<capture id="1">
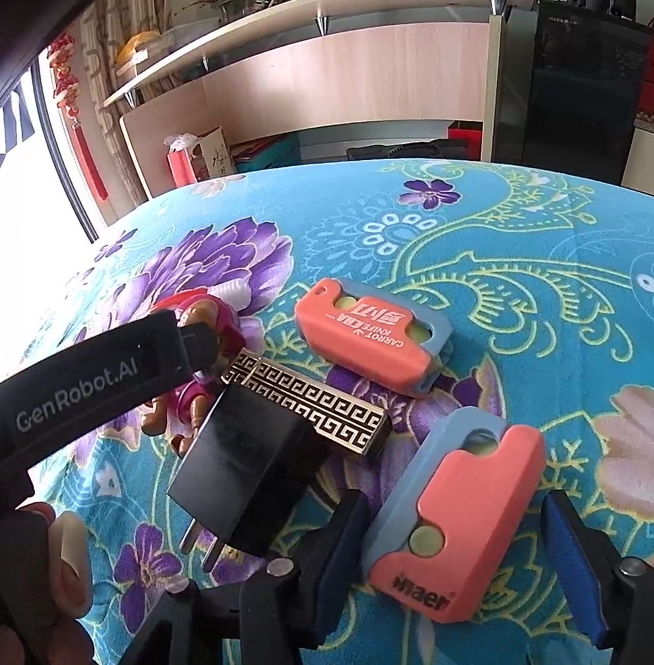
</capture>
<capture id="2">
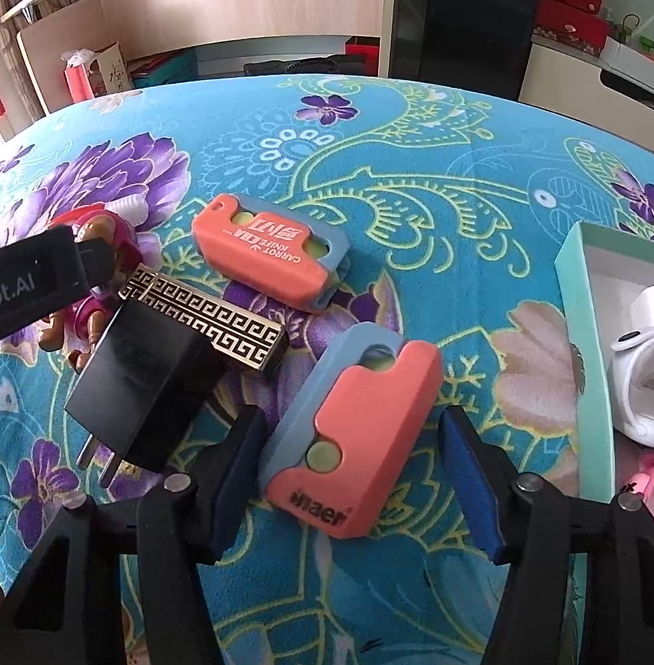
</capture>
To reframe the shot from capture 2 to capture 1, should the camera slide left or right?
left
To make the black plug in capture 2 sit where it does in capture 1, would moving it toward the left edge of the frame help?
no
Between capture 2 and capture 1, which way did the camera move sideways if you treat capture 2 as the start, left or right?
left
